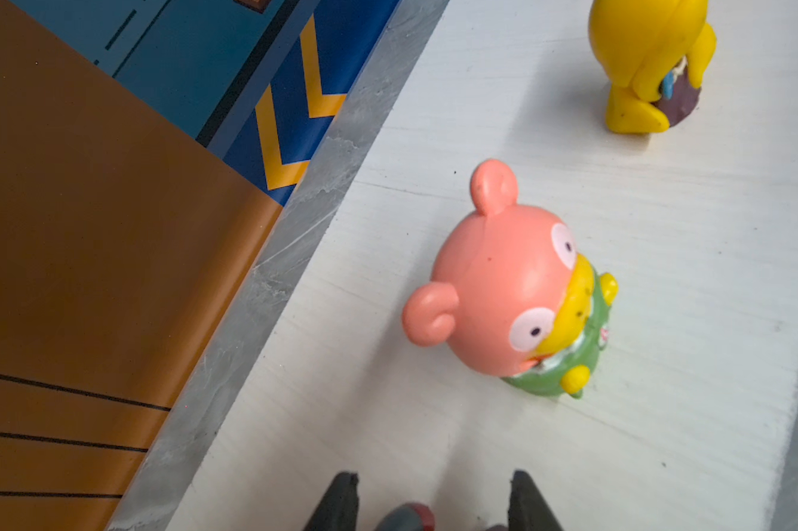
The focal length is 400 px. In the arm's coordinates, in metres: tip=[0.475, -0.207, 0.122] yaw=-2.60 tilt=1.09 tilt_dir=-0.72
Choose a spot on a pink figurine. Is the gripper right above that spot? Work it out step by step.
Pink figurine: at (499, 293)
Going straight down, the gripper lands at: (493, 504)
Gap right in the picture ≈ 0.027 m
Gap up in the picture ≈ 0.035 m
Picture right, in the arm's axes = (cos(yaw), sin(yaw)) = (cos(-2.60), sin(-2.60)) = (-0.857, -0.516)
Picture up, in the arm's axes = (-sin(yaw), cos(yaw)) = (0.516, -0.857)
Move = gap right · picture right + gap up · picture up = 0.027 · (-0.857, -0.516) + 0.035 · (0.516, -0.857) = (-0.005, -0.044) m
New position = tip + move = (0.475, -0.207) + (-0.005, -0.044) = (0.470, -0.251) m
Distance to move = √((-0.005)² + (-0.044)²) = 0.044 m
Lined up (within 0.02 m)? 0.044 ≥ 0.02, so no
